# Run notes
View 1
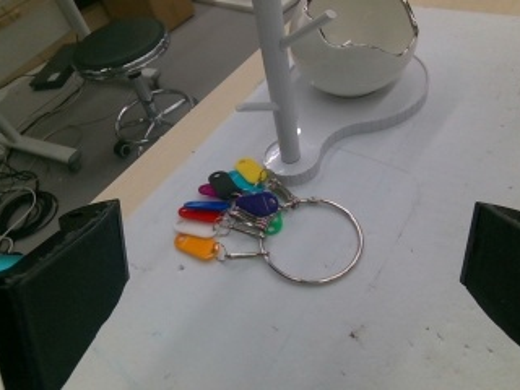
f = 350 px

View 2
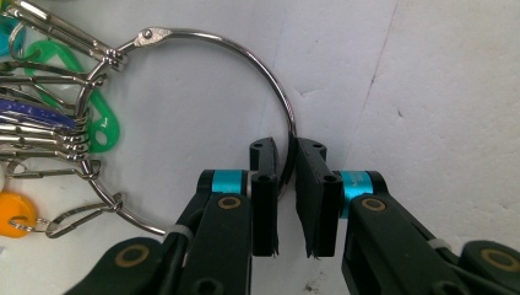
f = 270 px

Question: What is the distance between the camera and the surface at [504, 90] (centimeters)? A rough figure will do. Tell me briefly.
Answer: About 9 cm.

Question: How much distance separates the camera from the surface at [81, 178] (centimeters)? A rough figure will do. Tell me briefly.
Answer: Depth: 12 cm.

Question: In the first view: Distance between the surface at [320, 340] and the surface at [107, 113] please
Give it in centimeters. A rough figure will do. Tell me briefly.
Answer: Estimated: 168 cm.

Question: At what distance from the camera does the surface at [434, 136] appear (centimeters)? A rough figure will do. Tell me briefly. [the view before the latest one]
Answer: The camera is 36 cm from the surface at [434, 136].

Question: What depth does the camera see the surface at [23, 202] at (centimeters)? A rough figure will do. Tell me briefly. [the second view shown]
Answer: About 12 cm.

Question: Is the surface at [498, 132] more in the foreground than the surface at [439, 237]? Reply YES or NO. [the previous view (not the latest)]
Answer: NO

